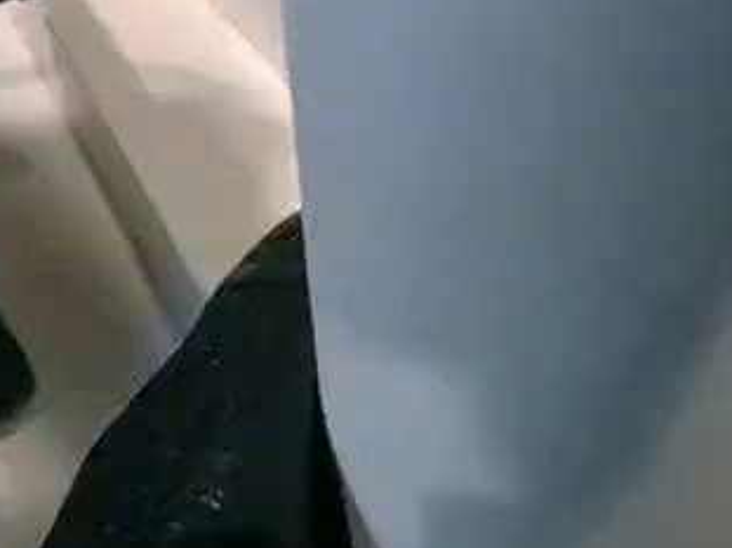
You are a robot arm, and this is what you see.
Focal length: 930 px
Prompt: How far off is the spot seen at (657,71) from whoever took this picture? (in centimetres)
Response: approx. 4.6 cm

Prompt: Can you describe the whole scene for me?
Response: A large, smooth blue-grey surface with a curved lower edge fills most of the right side of the view. To its left is a dark, speckled shape, with a blurry pale beige background crossed by a darker diagonal band. The picture is soft and close-up, so it's hard to tell exactly what the objects are.

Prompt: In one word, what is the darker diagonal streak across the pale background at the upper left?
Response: Unclear

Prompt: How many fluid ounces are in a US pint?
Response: 16 fluid ounces

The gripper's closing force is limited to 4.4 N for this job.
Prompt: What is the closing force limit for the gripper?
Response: 4.4 N

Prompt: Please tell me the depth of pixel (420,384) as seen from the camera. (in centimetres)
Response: approx. 6.4 cm

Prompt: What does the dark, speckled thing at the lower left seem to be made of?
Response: Possibly dark fabric

